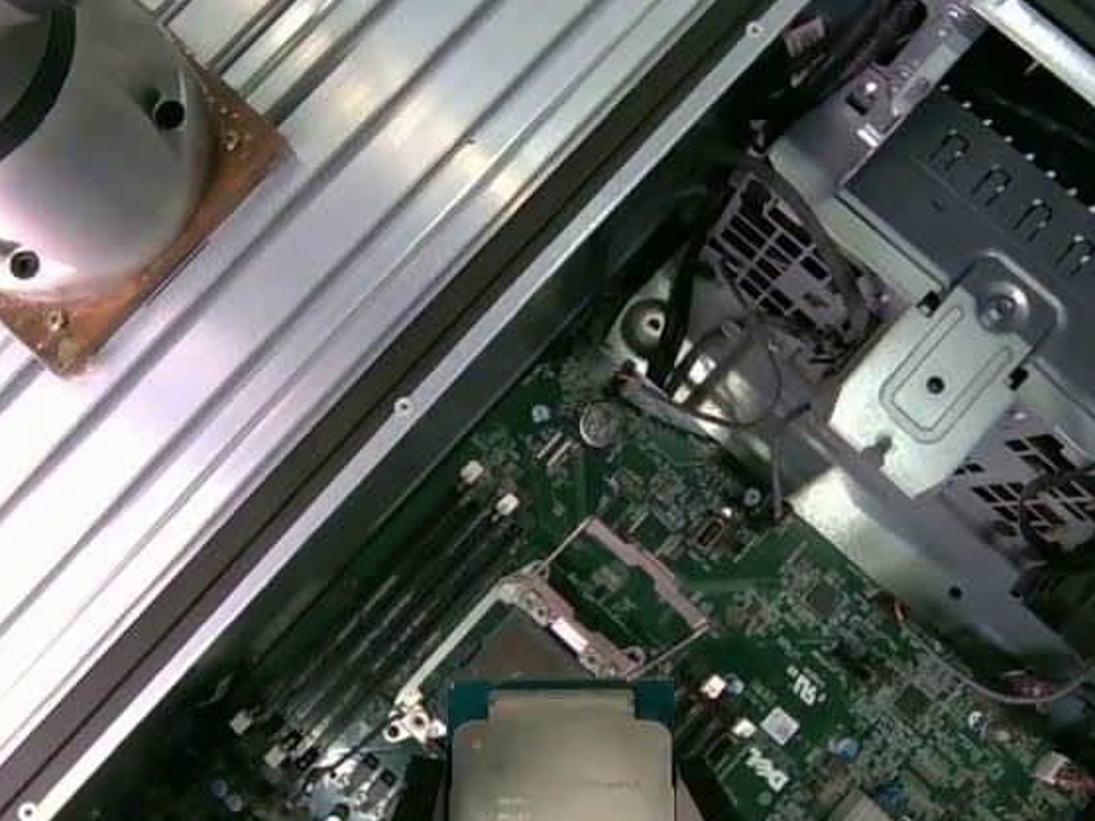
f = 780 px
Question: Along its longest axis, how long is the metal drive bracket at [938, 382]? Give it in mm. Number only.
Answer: 79

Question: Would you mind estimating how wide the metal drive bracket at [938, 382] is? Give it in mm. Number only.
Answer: 48

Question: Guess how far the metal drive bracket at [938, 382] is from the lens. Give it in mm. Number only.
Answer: 264

